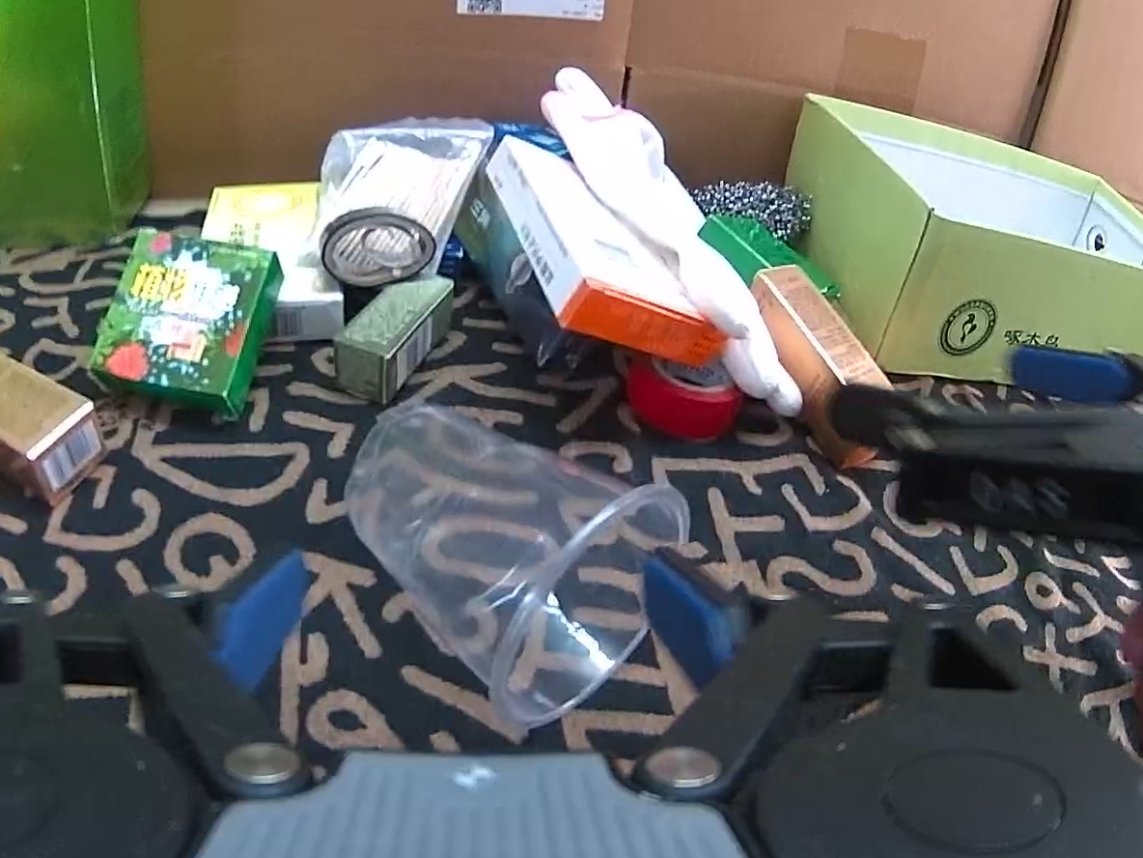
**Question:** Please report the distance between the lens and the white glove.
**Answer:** 0.334 metres

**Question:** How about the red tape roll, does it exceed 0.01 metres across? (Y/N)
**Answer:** Y

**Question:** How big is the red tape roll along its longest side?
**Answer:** 0.045 metres

